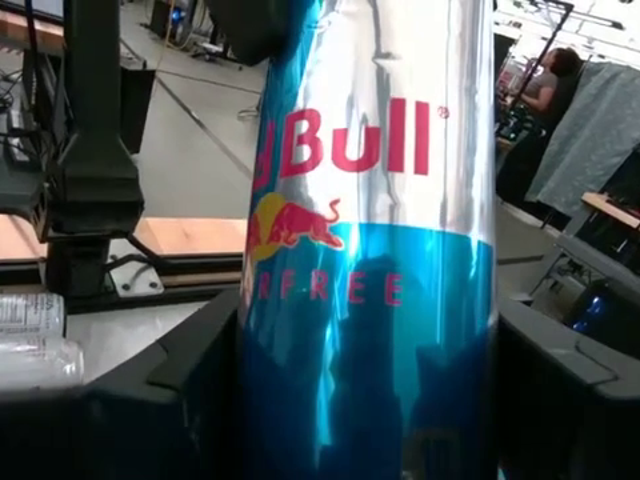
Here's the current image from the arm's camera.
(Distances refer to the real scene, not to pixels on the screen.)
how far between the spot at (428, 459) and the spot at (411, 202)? 0.044 meters
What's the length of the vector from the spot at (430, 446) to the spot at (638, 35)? 4.585 meters
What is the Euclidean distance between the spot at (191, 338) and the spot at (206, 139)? 3.039 meters
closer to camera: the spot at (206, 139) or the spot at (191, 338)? the spot at (191, 338)
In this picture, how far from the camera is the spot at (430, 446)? 0.072 meters
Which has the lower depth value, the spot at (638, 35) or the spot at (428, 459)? the spot at (428, 459)
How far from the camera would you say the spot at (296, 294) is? 0.075 meters
